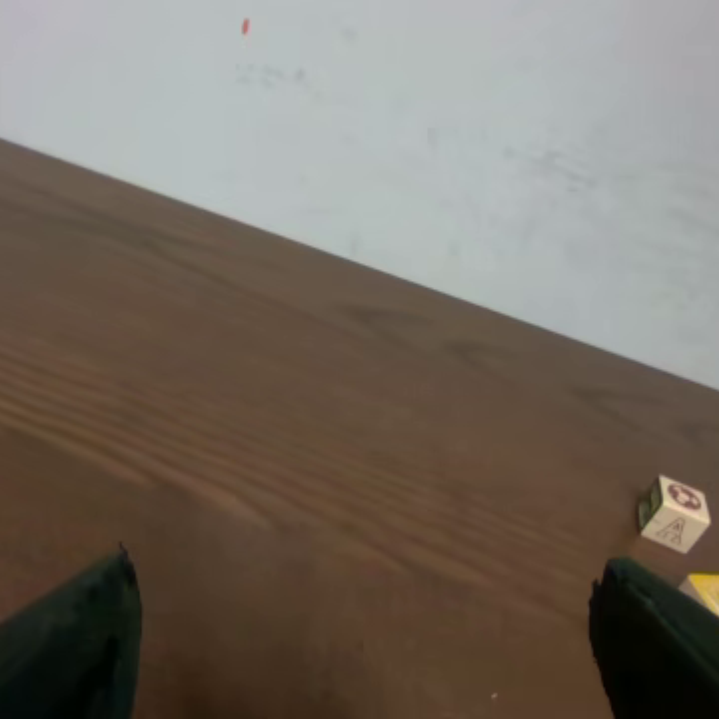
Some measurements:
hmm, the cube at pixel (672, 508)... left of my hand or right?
right

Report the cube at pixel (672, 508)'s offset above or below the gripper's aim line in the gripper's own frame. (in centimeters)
down: 17.9 centimeters

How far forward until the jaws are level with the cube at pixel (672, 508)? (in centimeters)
24.1 centimeters

